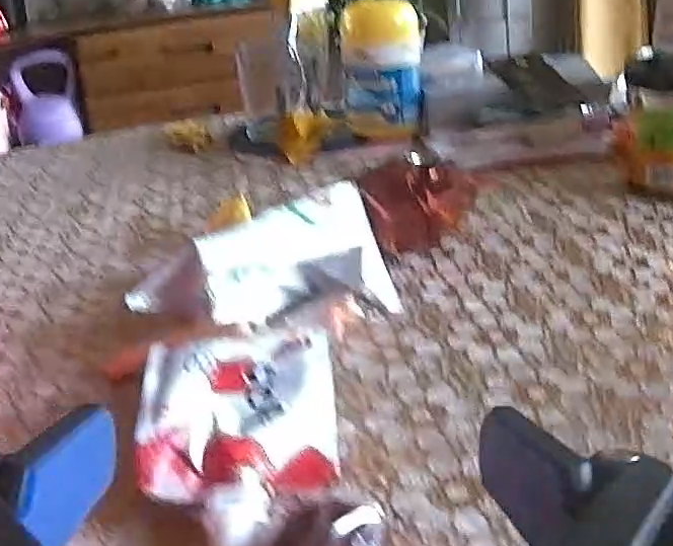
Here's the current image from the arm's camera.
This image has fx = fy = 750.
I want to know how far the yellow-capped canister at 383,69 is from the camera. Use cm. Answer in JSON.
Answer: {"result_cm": 56.3}
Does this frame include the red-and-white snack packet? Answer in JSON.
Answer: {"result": true}
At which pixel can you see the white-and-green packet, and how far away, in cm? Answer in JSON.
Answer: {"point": [287, 261], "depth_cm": 33.3}
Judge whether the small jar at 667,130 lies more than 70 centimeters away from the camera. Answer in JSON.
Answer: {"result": false}
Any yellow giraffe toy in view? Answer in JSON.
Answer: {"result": false}
